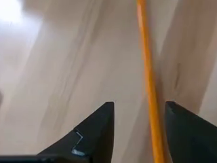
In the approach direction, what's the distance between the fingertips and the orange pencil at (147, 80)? 0.073 meters.
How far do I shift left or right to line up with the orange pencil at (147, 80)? Right 0.010 meters.
